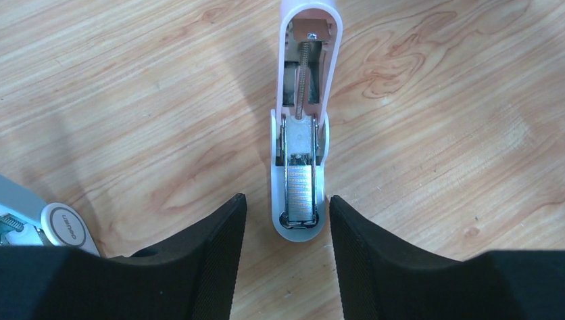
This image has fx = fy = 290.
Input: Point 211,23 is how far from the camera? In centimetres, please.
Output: 16.8cm
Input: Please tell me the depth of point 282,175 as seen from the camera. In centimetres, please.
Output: 14.9cm
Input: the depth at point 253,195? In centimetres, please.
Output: 15.5cm
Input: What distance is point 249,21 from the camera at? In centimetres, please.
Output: 17.0cm
